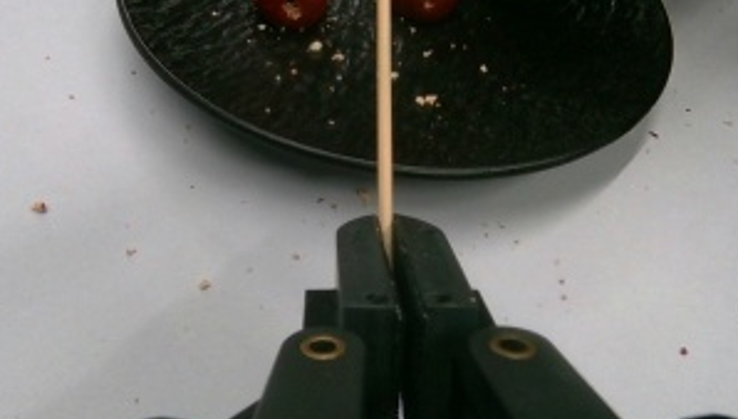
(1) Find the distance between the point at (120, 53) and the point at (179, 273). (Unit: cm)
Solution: Looks like 10.0 centimetres.
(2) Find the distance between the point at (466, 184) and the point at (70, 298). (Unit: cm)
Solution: Looks like 12.4 centimetres.
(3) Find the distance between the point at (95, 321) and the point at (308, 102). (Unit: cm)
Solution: Looks like 9.0 centimetres.
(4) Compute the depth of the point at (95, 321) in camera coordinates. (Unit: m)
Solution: The camera is 0.135 metres from the point at (95, 321).
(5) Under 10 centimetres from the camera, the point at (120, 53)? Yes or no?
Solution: No.
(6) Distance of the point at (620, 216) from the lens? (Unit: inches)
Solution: Its depth is about 7.2 inches.
